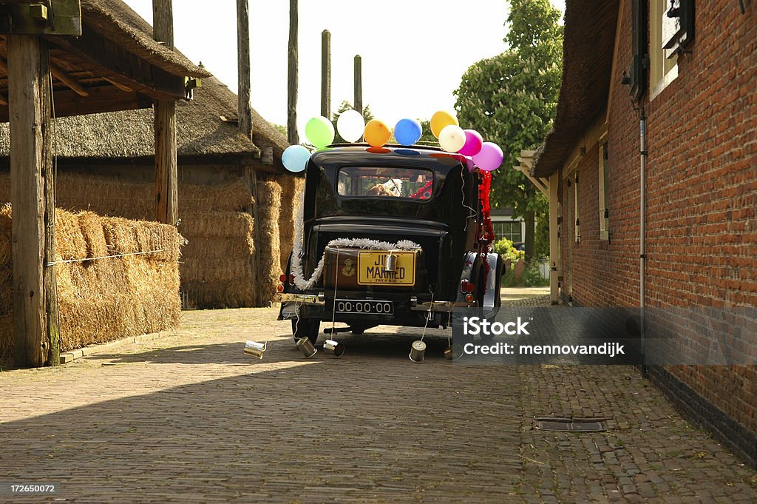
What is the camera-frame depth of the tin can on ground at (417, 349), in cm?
1111.7
